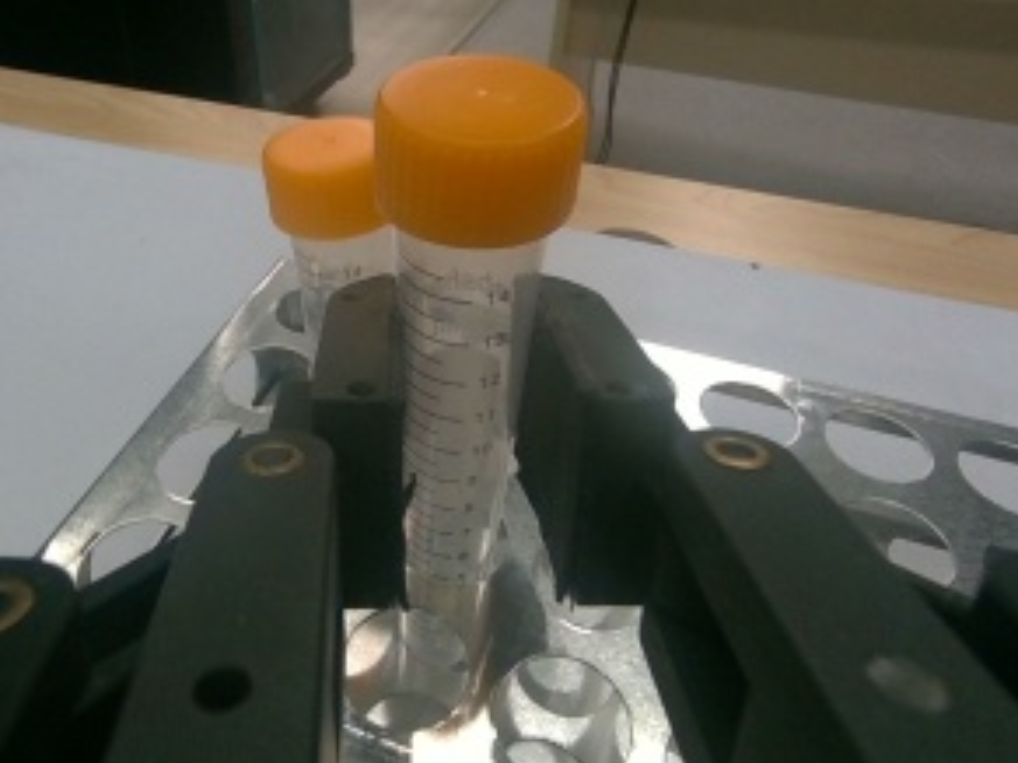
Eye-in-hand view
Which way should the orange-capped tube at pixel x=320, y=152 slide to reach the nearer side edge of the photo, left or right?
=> left
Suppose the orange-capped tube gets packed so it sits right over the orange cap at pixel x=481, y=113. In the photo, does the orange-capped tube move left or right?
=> right
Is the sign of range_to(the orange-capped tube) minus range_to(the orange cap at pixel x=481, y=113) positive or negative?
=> positive
